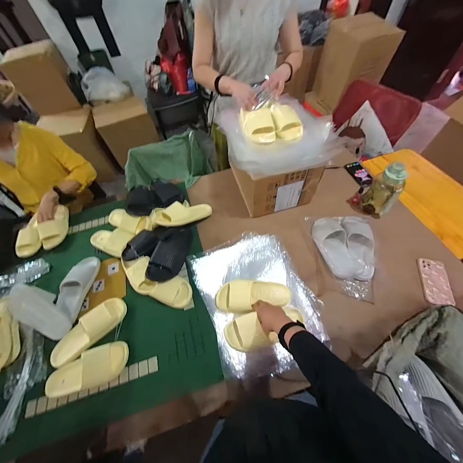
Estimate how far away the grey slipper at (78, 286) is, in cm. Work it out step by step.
Edge pixels: (96, 256), (68, 317)
True size across the line of sight: about 25.7 cm
Apparent size = sqrt((96 - 68)^2 + (317 - 256)^2) = 67 px
Focal length: about 210 px
Distance = focal length * true size / apparent size = 210 * 25.7 / 67 = 80.6 cm
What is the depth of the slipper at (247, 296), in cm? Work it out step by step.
Edge pixels: (215, 296), (290, 296)
True size across the line of sight: about 25.5 cm
Apparent size = 290 - 215 = 75 px
Distance = focal length * true size / apparent size = 210 * 25.5 / 75 = 71.4 cm
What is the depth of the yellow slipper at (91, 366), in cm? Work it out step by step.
Edge pixels: (45, 383), (128, 356)
True size across the line of sight: about 26.9 cm
Apparent size = sqrt((128 - 45)^2 + (383 - 356)^2) = 87 px
Distance = focal length * true size / apparent size = 210 * 26.9 / 87 = 64.9 cm
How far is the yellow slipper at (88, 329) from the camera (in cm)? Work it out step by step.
Edge pixels: (50, 360), (124, 301)
True size across the line of sight: about 32.2 cm
Apparent size = sqrt((124 - 50)^2 + (360 - 301)^2) = 95 px
Distance = focal length * true size / apparent size = 210 * 32.2 / 95 = 71.2 cm
